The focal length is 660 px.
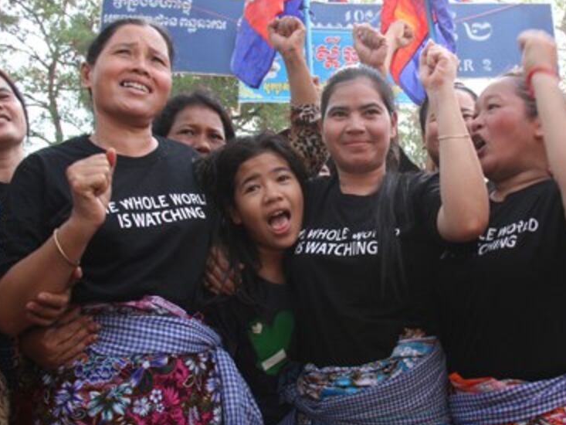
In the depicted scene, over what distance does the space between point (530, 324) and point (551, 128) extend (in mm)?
537

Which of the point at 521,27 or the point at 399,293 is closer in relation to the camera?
the point at 399,293

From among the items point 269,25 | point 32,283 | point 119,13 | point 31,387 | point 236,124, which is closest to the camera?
point 32,283

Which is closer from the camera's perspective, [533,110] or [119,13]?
[533,110]

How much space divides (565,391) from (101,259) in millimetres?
1328

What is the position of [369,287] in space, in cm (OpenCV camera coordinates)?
(26, 23, 200)

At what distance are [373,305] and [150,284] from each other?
26.3 inches

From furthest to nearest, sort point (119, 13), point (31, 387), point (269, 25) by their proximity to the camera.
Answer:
point (119, 13), point (269, 25), point (31, 387)

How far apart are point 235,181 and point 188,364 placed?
0.70 meters

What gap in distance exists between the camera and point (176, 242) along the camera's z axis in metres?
1.98

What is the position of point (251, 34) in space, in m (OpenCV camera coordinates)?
(-0.27, -1.53, 5.68)

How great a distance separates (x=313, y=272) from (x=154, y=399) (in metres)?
0.62

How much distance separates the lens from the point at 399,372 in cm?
192

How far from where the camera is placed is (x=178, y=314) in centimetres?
192

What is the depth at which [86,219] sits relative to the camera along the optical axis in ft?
5.59

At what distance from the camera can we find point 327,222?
2.19 meters

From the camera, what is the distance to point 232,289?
211 cm

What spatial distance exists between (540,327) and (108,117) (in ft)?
4.76

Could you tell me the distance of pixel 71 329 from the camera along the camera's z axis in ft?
6.13

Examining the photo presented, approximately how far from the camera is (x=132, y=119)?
6.96 ft

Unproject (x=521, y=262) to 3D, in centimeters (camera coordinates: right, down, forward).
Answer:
(66, 14, 182)

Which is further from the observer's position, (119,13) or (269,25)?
(119,13)

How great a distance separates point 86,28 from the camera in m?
11.6
